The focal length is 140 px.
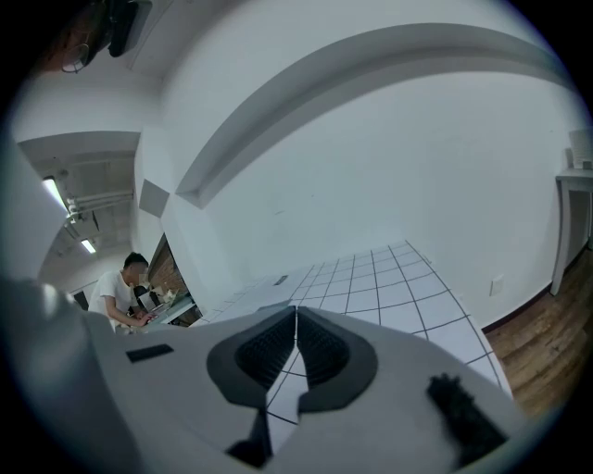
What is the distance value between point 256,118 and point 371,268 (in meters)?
0.749

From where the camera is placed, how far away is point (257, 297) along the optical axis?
1.684ft

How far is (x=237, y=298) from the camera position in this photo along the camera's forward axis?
570 millimetres

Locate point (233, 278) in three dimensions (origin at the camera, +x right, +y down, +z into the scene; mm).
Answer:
(-449, 283, 899)

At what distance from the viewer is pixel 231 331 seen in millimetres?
64

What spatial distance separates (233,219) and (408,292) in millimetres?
811

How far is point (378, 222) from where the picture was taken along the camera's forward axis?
1.550ft

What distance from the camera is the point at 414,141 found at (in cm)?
34.1

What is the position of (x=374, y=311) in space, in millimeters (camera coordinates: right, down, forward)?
(144, 141, 229)

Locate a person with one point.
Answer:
[121, 286]

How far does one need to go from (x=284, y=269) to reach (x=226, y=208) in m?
0.484

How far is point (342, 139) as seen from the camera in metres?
0.438

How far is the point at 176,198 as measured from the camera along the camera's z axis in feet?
2.354

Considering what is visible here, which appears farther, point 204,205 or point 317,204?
point 204,205

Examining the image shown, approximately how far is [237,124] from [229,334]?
2.381 ft

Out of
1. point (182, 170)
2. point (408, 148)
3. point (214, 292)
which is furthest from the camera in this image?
point (214, 292)

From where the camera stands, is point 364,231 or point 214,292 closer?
point 364,231

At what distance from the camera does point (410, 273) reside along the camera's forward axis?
0.274 metres
